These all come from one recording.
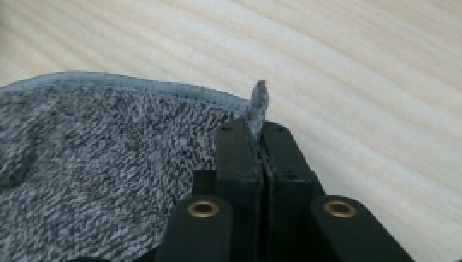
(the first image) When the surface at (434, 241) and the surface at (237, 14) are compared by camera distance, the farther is the surface at (237, 14).
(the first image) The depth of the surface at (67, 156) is 12.1 cm.
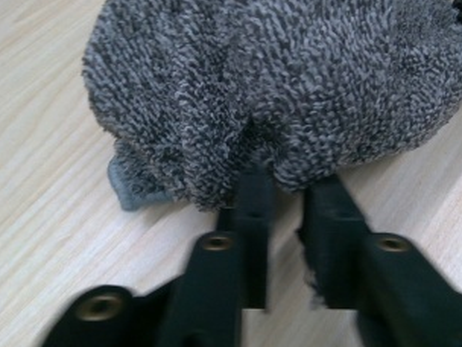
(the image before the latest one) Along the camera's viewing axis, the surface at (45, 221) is 10.2 cm out.
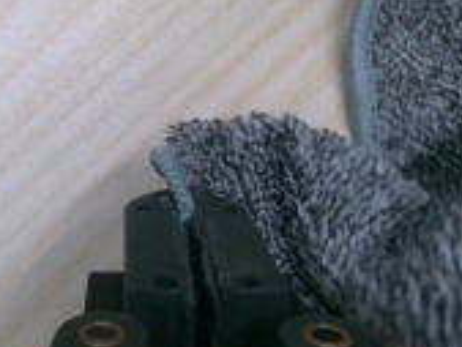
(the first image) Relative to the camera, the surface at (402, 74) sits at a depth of 15.1 cm.
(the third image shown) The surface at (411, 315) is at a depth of 9.3 cm.
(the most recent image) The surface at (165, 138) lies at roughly 13.0 cm from the camera.
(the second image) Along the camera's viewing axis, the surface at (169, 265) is 12.7 cm out.
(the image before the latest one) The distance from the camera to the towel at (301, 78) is 7.9 cm.
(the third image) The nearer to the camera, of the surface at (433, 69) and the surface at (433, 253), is the surface at (433, 253).
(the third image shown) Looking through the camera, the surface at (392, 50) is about 14.0 cm away.
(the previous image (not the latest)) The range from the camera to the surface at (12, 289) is 13.4 cm.
